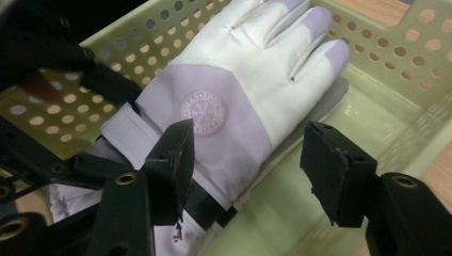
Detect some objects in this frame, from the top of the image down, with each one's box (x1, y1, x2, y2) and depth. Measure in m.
1. white and lavender glove: [50, 0, 349, 255]; 0.153 m
2. green plastic basket: [0, 0, 452, 256]; 0.202 m

